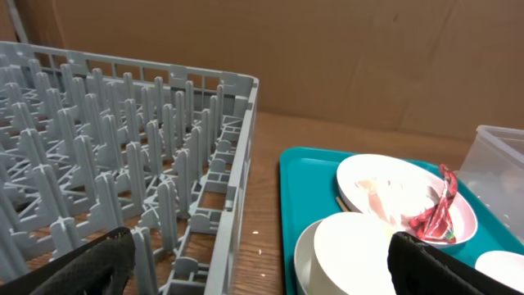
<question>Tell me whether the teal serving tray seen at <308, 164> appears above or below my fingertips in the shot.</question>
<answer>The teal serving tray seen at <308, 164> appears above the fingertips in the shot.</answer>
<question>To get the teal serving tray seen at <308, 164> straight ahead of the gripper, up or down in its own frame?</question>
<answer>It's down in the gripper's frame.</answer>
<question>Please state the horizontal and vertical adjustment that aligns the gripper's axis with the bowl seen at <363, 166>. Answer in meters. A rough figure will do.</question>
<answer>It's 0.16 m right and 0.14 m down.</answer>
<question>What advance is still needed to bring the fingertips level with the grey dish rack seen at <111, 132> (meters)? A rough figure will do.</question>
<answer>0.23 m or so.</answer>
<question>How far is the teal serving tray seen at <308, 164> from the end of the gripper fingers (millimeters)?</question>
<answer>My estimate: 362 mm.</answer>
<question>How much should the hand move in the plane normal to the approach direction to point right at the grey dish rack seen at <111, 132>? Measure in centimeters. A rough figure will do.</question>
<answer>Move 19 cm left and 6 cm down.</answer>
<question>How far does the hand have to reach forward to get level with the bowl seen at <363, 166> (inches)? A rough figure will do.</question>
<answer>Close to 12 in.</answer>
